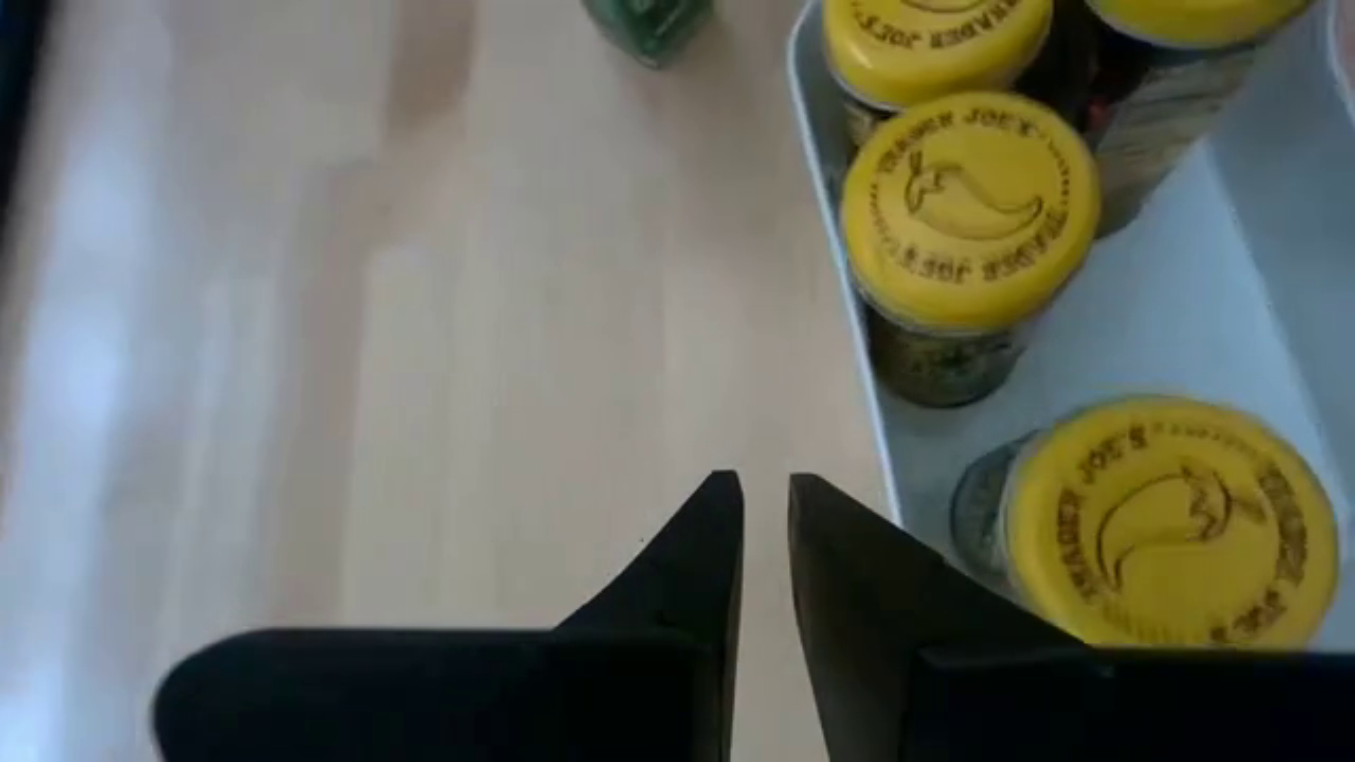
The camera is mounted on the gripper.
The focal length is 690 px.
i need the depth for the yellow cap at pixel (970, 191) From the lens, the yellow cap at pixel (970, 191) is about 13 cm away.
Does the yellow cap at pixel (970, 191) measure wider than 3 cm across? (yes/no) Yes
